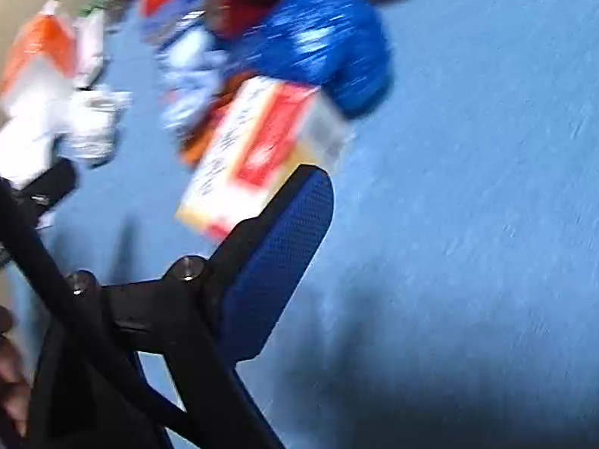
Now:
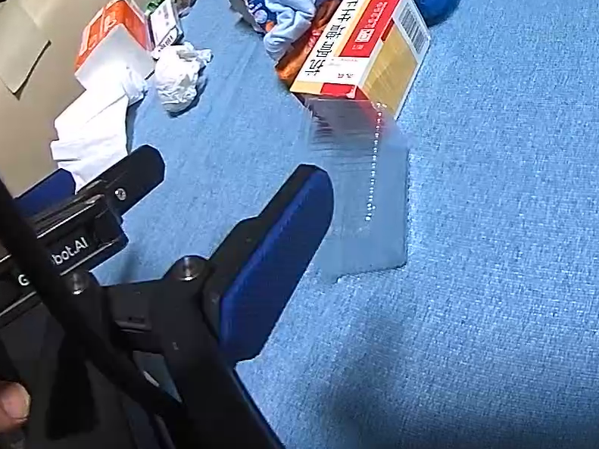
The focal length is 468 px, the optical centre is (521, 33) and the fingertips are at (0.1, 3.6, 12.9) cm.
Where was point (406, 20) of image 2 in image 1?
[316, 129]
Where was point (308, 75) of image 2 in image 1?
[196, 197]
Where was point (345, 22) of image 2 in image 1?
[242, 127]
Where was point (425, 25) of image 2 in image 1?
[346, 123]
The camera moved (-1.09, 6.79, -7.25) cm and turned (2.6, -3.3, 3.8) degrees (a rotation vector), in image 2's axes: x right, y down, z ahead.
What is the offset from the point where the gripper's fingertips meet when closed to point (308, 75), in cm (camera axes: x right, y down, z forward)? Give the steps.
In image 1: (196, 197)
Lens distortion: too large to triangulate
Depth ~ 24.2 cm
Right of the camera ~ -12.0 cm
Down from the camera ~ 2.4 cm
From the fingertips = (right, down, depth) - fingertips = (-12.0, 2.4, 24.2) - (0.1, 3.6, 12.9) = (-12.1, -1.2, 11.3) cm
Would the fingertips close on that exact spot? no
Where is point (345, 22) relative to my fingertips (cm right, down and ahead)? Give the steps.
In image 1: (242, 127)
Lens distortion: too large to triangulate
Depth ~ 26.6 cm
Right of the camera ~ -10.6 cm
Down from the camera ~ -0.6 cm
From the fingertips = (right, down, depth) - fingertips = (-10.6, -0.6, 26.6) - (0.1, 3.6, 12.9) = (-10.7, -4.2, 13.7) cm
Would the fingertips close on that exact spot? no
